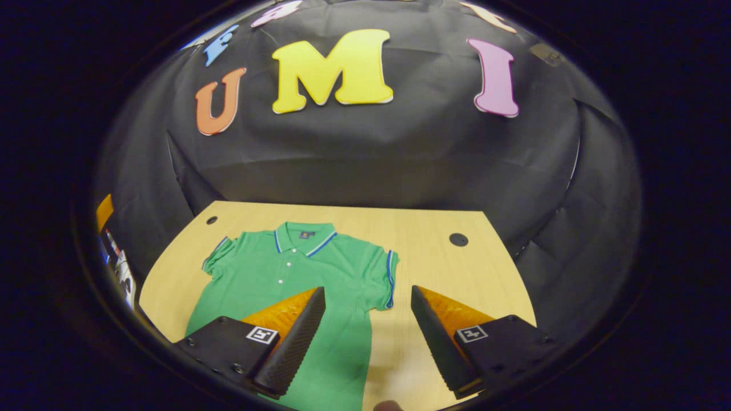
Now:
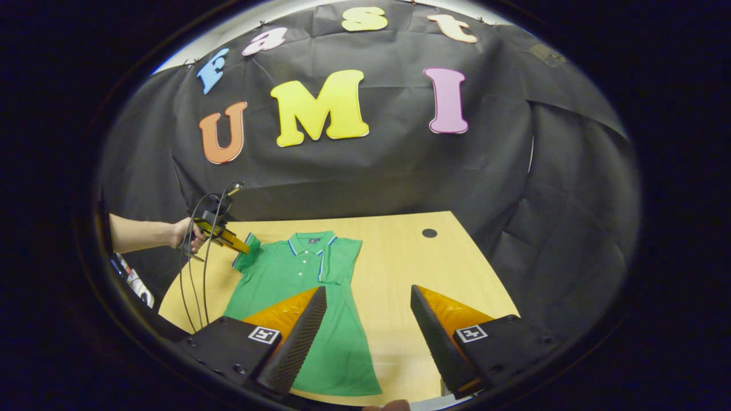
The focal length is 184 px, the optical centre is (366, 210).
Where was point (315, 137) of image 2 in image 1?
[320, 101]
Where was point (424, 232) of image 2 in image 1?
[448, 234]
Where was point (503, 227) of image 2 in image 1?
[533, 237]
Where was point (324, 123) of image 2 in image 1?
[334, 85]
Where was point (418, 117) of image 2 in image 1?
[461, 88]
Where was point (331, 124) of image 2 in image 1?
[343, 85]
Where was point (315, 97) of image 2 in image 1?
[325, 56]
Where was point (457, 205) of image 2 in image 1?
[492, 205]
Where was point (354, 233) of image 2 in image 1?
[361, 229]
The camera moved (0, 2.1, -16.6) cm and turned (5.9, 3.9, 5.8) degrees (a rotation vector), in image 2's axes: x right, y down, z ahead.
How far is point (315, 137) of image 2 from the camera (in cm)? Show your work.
Same point in image 1: (320, 101)
Lens distortion: too large to triangulate
Estimated depth: about 59.4 cm
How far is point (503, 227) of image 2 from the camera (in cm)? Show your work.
Same point in image 1: (533, 237)
Lens distortion: too large to triangulate
Estimated depth: about 75.2 cm
